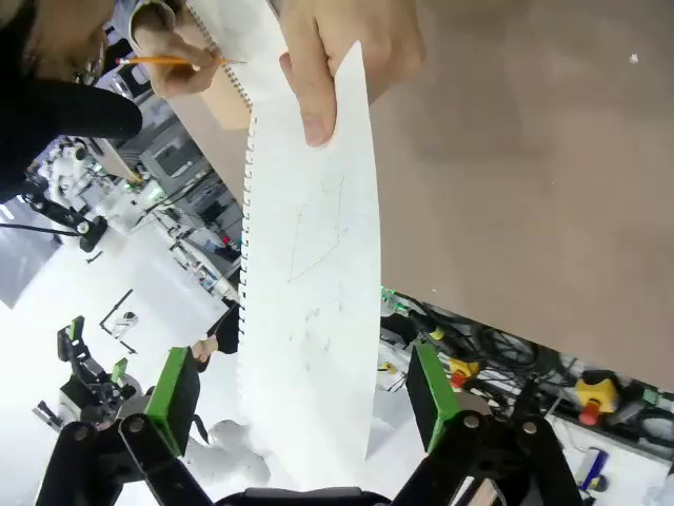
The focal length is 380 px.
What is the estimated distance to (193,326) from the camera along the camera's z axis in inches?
94.11

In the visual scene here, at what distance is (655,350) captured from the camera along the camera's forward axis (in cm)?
29.3

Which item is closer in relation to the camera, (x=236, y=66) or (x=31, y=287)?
(x=236, y=66)

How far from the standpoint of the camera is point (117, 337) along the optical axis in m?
2.244

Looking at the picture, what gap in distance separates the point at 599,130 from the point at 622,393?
63.5cm

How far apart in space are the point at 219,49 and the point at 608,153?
439 mm

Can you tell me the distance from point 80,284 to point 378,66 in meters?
2.891

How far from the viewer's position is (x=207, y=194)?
232.3 centimetres

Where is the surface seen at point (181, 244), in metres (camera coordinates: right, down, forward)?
(-1.015, -0.112, 2.357)

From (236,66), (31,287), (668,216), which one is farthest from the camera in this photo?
(31,287)

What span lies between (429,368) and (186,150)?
233.7cm

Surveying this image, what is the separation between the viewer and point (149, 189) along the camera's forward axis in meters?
1.990

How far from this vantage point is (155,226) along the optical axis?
244.8 centimetres

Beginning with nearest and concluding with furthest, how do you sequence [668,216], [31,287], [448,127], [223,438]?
[668,216] < [448,127] < [223,438] < [31,287]

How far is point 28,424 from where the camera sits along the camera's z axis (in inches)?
83.59

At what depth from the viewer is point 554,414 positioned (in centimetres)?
78.4

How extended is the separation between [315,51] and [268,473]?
37.96 inches

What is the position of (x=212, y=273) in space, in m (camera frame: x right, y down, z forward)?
(-0.767, 0.075, 2.261)

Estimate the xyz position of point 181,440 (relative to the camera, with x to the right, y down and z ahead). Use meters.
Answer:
(-0.049, 0.056, 0.104)

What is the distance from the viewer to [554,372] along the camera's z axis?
707mm

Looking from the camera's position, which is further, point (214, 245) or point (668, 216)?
point (214, 245)

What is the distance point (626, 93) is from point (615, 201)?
0.091 meters

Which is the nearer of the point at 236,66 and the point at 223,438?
the point at 236,66
